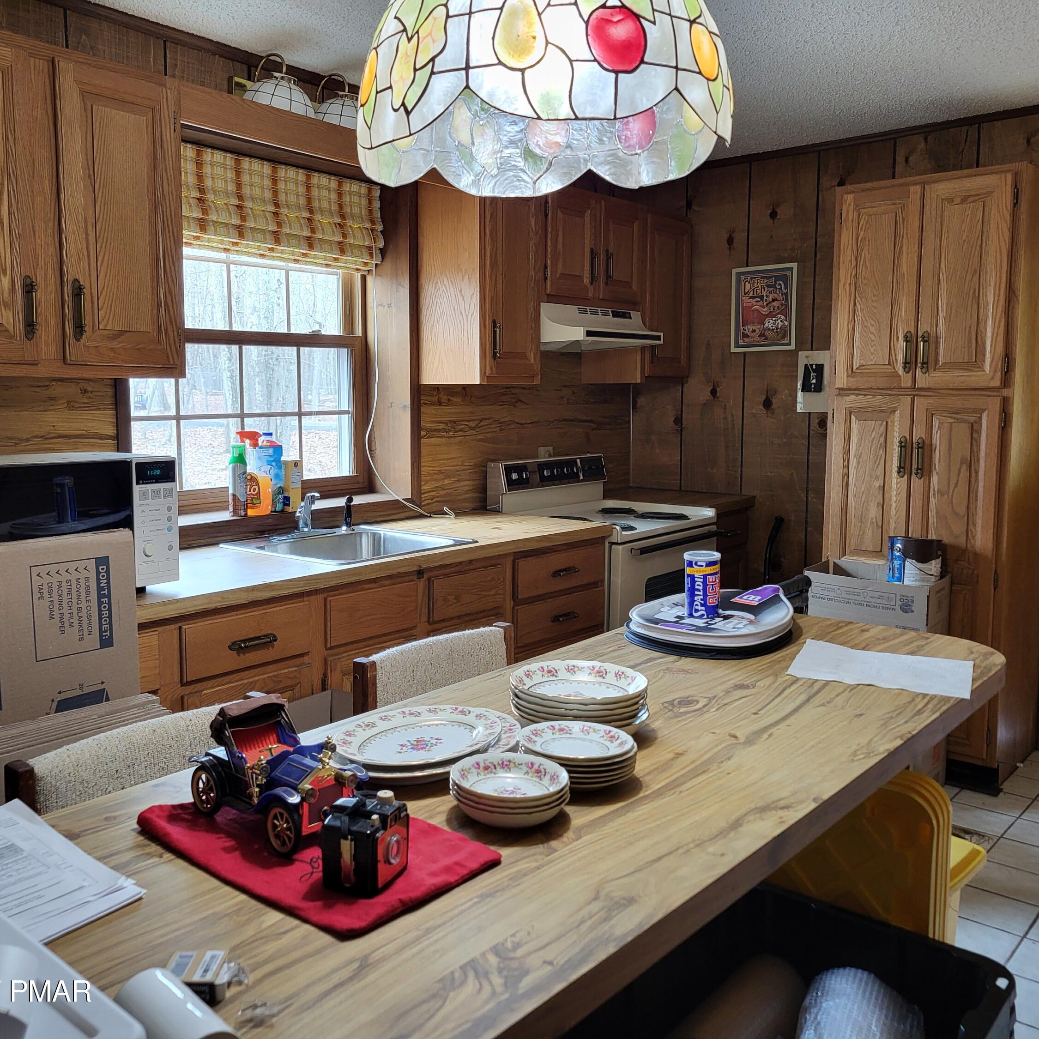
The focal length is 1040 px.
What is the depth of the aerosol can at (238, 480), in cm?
343.9
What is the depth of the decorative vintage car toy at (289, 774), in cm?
111.9
